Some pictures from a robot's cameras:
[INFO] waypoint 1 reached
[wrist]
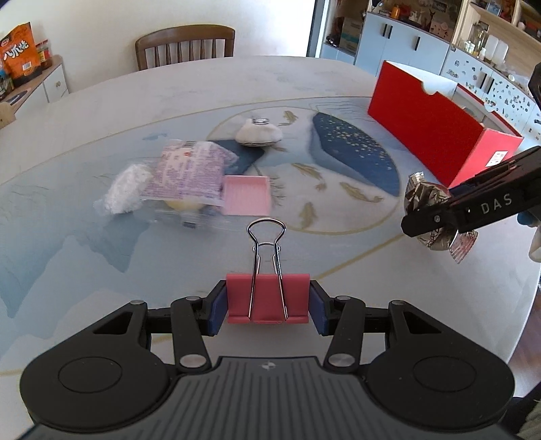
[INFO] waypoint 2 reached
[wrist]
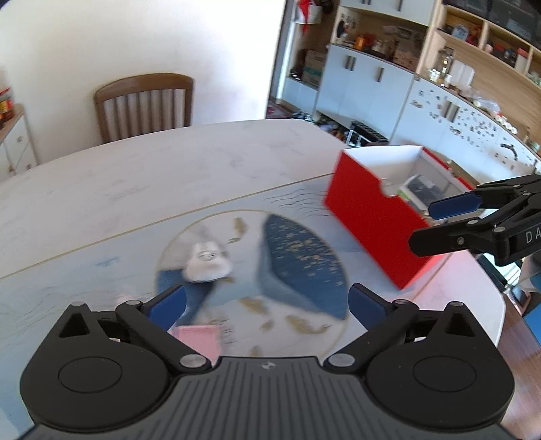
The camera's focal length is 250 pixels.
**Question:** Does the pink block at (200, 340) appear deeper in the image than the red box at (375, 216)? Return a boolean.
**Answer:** false

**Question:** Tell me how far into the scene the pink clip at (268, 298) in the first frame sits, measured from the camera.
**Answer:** about 13.8 centimetres

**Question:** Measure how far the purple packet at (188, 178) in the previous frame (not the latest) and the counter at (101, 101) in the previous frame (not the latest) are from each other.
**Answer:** about 37.6 centimetres

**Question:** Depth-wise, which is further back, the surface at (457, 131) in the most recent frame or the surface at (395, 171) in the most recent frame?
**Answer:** the surface at (457, 131) in the most recent frame

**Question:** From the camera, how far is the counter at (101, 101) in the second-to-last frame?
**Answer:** about 37.2 centimetres

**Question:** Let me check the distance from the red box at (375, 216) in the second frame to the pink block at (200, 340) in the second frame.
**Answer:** about 27.8 centimetres

